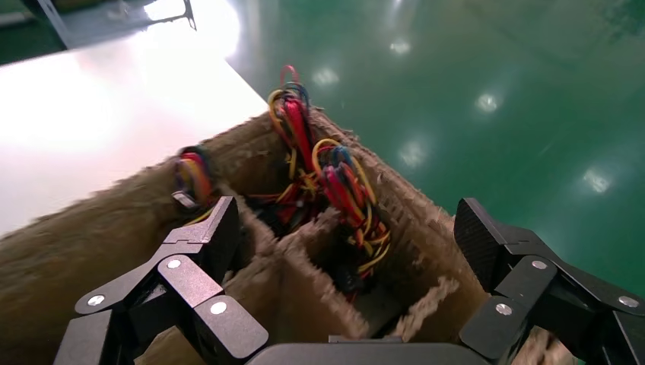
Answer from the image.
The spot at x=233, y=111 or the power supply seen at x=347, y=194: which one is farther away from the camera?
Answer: The spot at x=233, y=111, I'd say.
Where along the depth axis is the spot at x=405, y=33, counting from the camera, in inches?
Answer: Its depth is about 84.0 in.
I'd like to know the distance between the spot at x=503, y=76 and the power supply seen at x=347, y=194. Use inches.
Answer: Just about 81.3 in.
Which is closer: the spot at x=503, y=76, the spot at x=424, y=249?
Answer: The spot at x=424, y=249 is in front.
